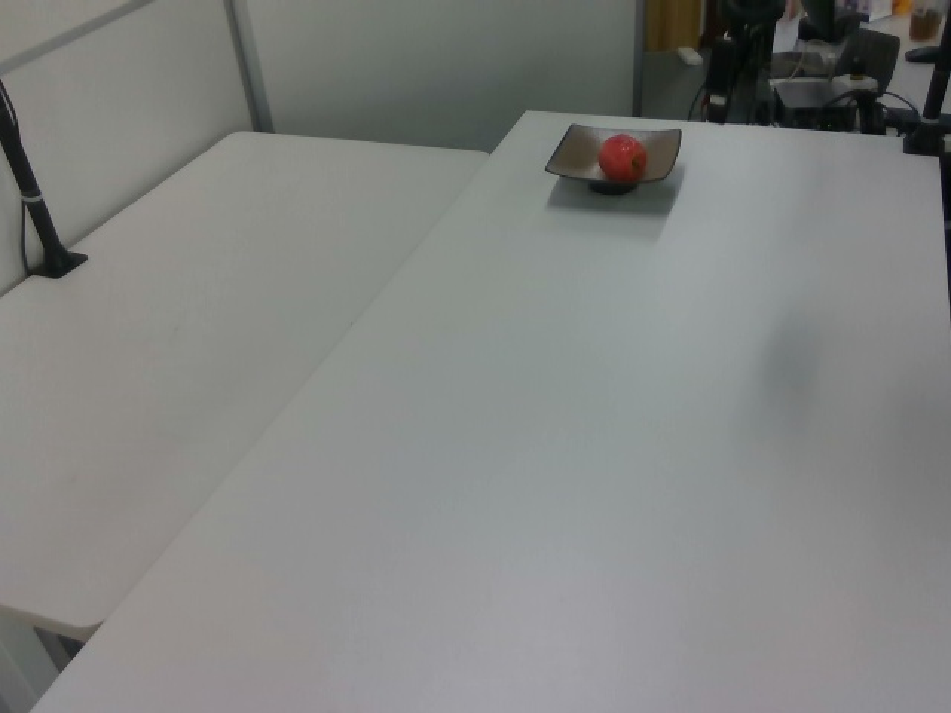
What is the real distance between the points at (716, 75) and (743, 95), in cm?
10.5
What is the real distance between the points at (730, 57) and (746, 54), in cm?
4.3
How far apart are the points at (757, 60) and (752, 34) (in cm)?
5.9
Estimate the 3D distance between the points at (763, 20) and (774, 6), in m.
0.018
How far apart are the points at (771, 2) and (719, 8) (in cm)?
5.9
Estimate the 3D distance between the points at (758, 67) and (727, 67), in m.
0.118
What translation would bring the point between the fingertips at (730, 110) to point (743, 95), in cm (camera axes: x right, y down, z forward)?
2.4, -2.6, 2.7
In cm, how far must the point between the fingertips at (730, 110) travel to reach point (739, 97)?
4.4
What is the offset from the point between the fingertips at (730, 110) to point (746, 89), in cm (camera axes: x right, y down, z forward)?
2.6, -3.2, 2.1
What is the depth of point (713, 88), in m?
1.034
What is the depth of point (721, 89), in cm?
102.9
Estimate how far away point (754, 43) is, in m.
1.038
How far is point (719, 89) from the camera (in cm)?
103.0
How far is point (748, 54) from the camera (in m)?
1.039
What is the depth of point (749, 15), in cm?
100.8
